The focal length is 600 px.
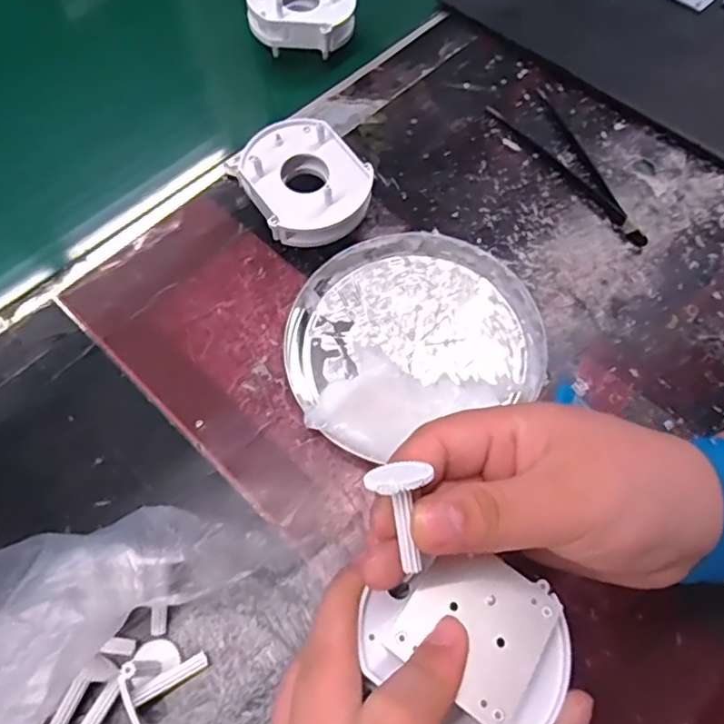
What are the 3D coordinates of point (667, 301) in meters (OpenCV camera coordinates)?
(0.166, -0.033, 0.315)

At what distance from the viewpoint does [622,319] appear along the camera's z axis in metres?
0.31

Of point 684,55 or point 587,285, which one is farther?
point 684,55

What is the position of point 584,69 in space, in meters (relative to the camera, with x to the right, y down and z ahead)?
(0.149, -0.196, 0.385)

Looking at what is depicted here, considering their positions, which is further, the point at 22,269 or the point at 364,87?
the point at 22,269

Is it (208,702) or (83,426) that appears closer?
(208,702)

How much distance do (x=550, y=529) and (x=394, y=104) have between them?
11.97 inches

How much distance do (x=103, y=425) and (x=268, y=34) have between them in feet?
0.89

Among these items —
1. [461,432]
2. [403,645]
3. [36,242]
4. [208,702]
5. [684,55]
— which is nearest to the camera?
[403,645]

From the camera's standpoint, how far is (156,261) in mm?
340

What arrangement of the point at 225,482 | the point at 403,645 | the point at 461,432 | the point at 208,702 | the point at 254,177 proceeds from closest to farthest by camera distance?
1. the point at 403,645
2. the point at 461,432
3. the point at 208,702
4. the point at 225,482
5. the point at 254,177

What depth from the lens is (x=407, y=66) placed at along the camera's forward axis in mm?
403

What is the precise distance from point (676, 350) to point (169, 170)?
2.461 ft

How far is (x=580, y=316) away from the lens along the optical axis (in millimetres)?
313

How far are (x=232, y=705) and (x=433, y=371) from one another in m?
0.17

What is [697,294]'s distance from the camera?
31.7 cm

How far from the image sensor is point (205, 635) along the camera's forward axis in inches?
10.09

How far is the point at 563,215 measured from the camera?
0.34 metres

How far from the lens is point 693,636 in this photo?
0.25 metres

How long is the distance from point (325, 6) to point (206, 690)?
40.0 cm

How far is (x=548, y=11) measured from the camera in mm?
414

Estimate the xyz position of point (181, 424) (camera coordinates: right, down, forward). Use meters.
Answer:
(-0.087, 0.030, 0.295)

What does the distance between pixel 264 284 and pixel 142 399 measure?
0.285 ft
